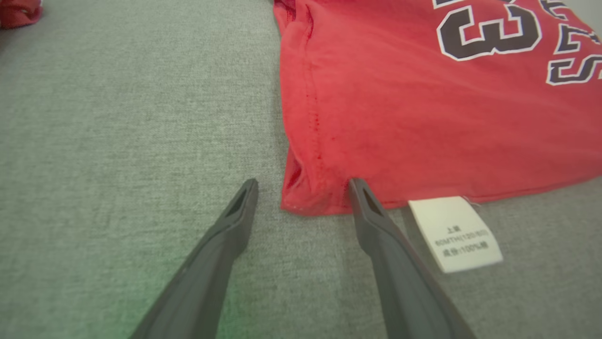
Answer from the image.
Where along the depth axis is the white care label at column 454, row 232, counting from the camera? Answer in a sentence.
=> Measured from the camera, the white care label at column 454, row 232 is 3.7 inches away.
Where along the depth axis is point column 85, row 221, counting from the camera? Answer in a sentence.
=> Measured from the camera, point column 85, row 221 is 3.5 inches away.
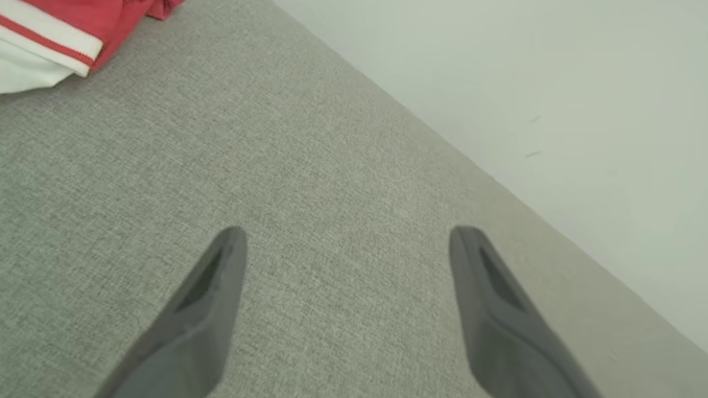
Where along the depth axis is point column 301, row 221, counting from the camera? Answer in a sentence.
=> Measured from the camera, point column 301, row 221 is 9.8 inches away.
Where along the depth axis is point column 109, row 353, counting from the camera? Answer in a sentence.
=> Measured from the camera, point column 109, row 353 is 6.3 inches away.
